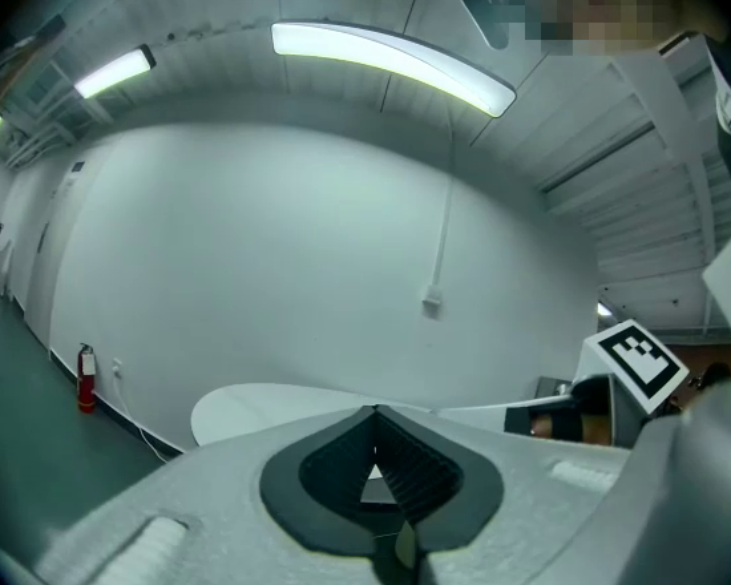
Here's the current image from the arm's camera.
From where the picture was taken, the point at (549, 177) is about 1178 millimetres away.
The camera sees the point at (541, 218) at a depth of 1287 millimetres.
The distance from the point at (504, 218) to the point at (471, 205) is 296 millimetres.
The distance from the camera to the point at (387, 160) minus the distance to the point at (285, 266) comes out to 175 millimetres.
The picture puts the point at (528, 165) at a depth of 1190 millimetres.
